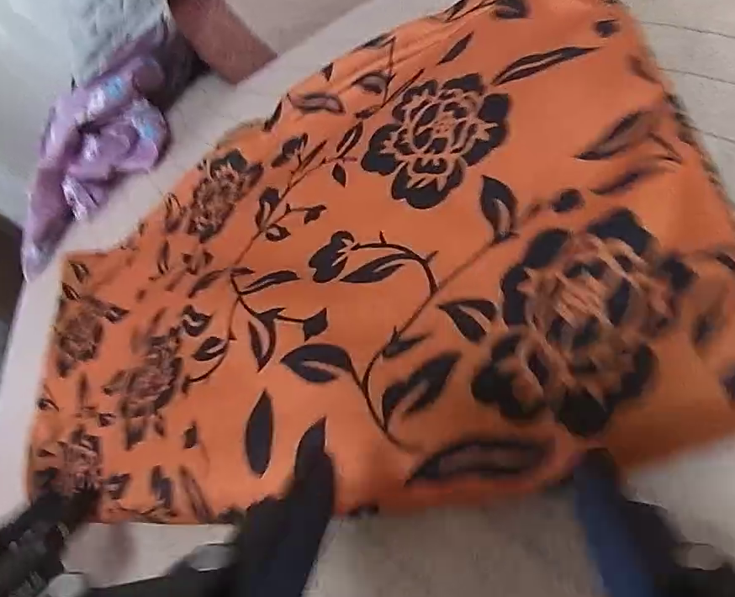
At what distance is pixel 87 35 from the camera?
479mm

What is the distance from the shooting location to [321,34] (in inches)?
18.80

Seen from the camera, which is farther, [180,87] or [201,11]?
[180,87]

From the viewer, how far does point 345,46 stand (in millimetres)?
413

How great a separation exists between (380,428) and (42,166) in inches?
24.65

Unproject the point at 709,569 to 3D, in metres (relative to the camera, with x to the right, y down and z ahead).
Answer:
(0.055, 0.045, 0.063)

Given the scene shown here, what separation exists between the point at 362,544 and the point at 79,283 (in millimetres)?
354

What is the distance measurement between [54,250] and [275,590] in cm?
78.8

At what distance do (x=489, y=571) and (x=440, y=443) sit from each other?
5.0 centimetres

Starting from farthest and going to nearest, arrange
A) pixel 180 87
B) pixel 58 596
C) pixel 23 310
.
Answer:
pixel 23 310, pixel 180 87, pixel 58 596

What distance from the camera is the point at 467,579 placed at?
151 millimetres

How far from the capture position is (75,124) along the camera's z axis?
1.712 ft

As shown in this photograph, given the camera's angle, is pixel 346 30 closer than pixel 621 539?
No

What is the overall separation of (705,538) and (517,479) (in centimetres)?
6.0

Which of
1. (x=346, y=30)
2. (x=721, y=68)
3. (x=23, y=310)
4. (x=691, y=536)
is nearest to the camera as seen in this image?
(x=691, y=536)

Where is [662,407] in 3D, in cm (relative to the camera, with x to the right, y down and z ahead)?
(7.2, 2.7, 11.1)

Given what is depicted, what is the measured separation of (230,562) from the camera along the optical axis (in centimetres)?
8.0

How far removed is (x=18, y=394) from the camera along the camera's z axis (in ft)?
1.91

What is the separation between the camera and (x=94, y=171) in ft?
1.81

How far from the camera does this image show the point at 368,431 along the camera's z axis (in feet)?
0.51

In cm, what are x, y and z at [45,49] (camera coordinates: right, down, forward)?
(-68.2, -50.4, 82.2)

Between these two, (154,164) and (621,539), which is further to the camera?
(154,164)

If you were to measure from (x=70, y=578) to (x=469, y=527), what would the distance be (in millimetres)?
128
